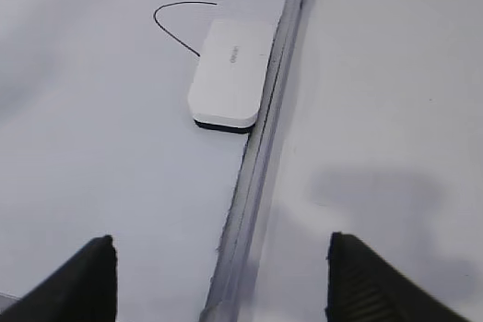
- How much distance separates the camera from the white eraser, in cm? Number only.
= 38.9
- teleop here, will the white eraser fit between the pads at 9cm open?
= yep
